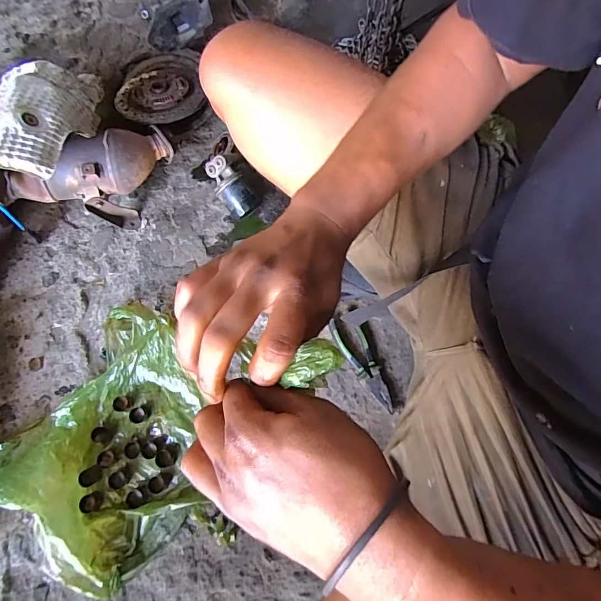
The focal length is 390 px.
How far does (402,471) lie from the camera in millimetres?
432

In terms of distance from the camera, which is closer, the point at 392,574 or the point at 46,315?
the point at 392,574

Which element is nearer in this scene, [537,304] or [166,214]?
[537,304]

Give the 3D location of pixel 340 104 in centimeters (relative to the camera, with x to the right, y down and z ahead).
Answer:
(4.0, -20.0, 39.5)

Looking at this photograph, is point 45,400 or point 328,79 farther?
point 45,400

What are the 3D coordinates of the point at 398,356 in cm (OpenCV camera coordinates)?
(17.4, 9.9, 72.2)

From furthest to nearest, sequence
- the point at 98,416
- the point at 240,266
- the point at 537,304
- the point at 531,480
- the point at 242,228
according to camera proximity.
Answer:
the point at 242,228
the point at 98,416
the point at 531,480
the point at 537,304
the point at 240,266

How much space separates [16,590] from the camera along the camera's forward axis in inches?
24.83

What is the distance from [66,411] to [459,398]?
0.627m

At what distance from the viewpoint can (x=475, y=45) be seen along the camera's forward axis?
1.001 ft

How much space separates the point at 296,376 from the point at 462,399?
0.239m

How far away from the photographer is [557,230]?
0.939 ft

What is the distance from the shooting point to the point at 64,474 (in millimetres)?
644

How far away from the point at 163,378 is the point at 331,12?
0.927 meters

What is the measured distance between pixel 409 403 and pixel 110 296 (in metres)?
0.595

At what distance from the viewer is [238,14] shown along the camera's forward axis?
0.896 m

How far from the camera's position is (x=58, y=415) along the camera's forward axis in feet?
2.192

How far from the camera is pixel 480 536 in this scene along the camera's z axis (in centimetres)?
37.5

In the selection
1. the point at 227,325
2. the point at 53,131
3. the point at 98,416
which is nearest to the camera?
the point at 227,325

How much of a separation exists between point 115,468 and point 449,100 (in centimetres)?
72.0

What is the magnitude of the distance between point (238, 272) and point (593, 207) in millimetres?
228

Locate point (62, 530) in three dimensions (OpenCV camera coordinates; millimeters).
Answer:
(-378, 362, 621)

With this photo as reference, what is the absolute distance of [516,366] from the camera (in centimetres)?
33.7
